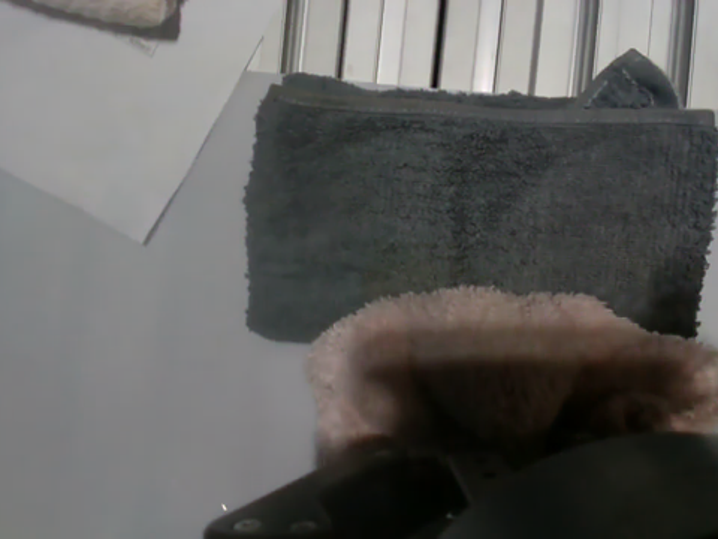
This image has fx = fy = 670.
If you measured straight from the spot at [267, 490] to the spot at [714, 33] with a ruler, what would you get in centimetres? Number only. 30.1
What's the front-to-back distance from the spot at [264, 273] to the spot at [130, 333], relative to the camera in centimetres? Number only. 4.4
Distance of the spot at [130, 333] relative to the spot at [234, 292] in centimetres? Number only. 5.2
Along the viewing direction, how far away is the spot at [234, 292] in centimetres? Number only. 32.3
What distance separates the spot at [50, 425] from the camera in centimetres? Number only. 32.6
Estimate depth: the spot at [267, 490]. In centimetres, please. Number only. 32.0
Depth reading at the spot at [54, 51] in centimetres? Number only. 32.7
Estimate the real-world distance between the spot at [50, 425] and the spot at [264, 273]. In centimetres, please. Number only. 13.6
